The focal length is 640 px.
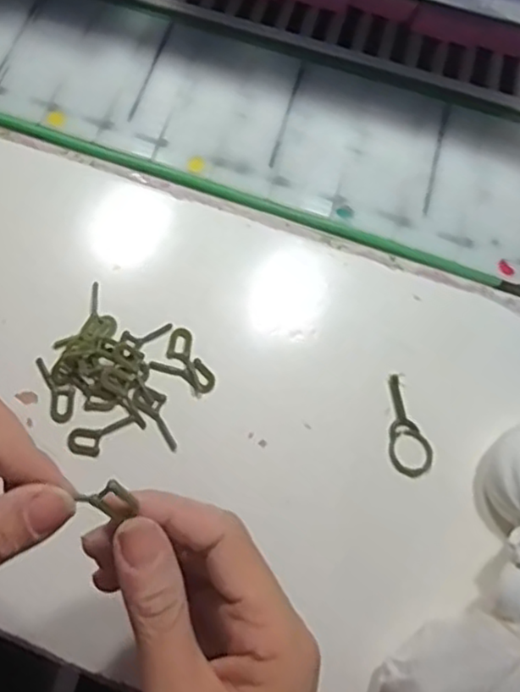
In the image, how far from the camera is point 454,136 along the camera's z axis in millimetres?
430

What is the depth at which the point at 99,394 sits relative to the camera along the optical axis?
350 mm

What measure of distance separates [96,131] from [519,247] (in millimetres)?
264

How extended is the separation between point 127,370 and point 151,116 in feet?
0.543

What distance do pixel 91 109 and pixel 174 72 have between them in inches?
2.52

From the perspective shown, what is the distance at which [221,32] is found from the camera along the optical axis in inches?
16.58

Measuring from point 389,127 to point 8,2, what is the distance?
0.274 m

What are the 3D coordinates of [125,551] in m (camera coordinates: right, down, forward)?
(-0.050, 0.069, 0.233)

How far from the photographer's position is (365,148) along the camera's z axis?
16.36 inches

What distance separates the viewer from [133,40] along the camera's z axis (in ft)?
1.313

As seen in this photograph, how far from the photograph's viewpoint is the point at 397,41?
1.481 feet

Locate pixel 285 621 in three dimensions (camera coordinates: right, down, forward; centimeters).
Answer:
(0.4, 8.8, 24.2)

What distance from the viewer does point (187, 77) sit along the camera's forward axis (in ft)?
1.321

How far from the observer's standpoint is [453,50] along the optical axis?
45.9 centimetres

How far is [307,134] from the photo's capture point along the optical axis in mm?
408

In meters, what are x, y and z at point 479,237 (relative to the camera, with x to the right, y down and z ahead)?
(0.125, -0.071, 0.415)

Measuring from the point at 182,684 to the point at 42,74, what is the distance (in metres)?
0.344

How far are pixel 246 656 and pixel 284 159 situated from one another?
0.274 meters
